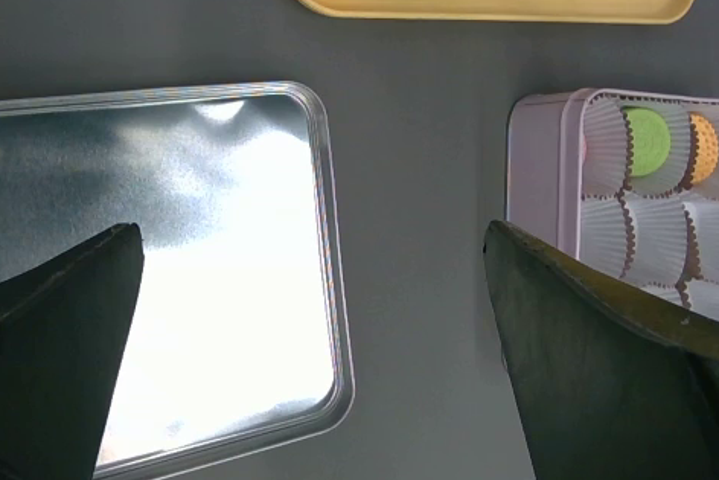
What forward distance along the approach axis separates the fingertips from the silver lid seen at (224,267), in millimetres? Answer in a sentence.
The forward distance from the fingertips along the gripper's pointing direction to the silver lid seen at (224,267) is 72 millimetres.
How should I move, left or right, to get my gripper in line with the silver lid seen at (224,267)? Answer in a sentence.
The lateral correction needed for the silver lid seen at (224,267) is to the left.
